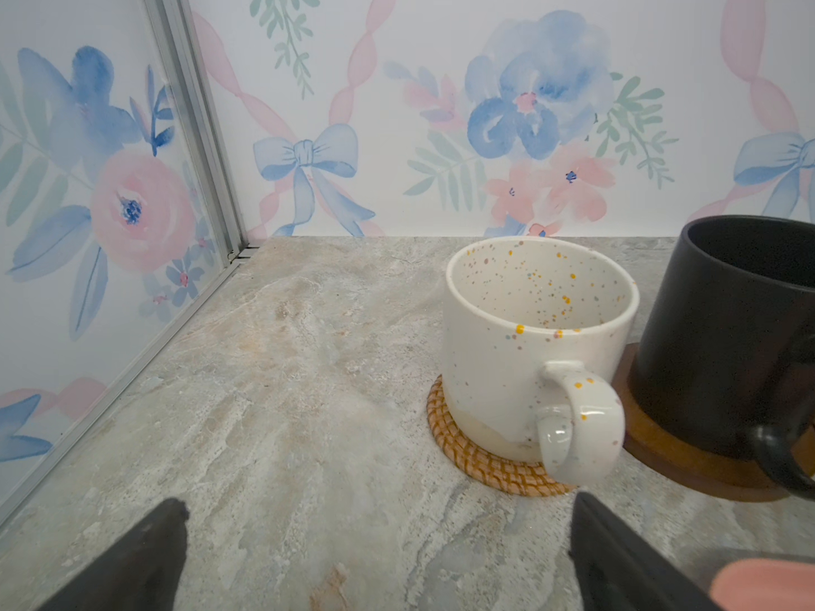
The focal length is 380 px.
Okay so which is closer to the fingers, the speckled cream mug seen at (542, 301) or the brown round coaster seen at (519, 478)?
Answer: the brown round coaster
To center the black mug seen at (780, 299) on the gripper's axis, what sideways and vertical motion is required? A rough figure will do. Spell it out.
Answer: right seventeen centimetres / up two centimetres
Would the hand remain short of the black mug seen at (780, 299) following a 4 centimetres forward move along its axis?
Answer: yes
